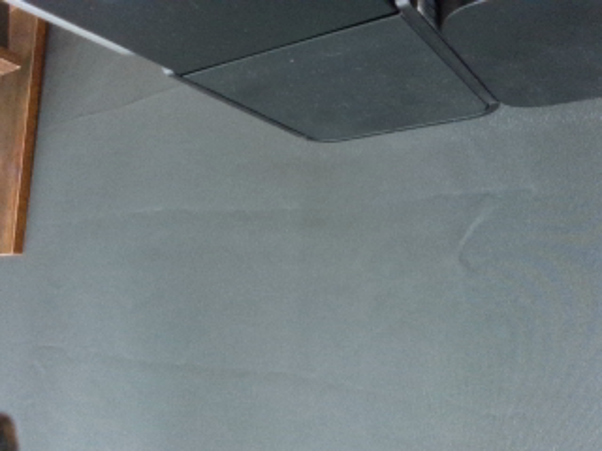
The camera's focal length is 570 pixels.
3D dist point (217, 141) to point (320, 371): 23.7 centimeters
the black rounded slab at (348, 76)-to-point (318, 401) depth gap: 18.9 centimeters
wooden strip (x, y): (19, 151)
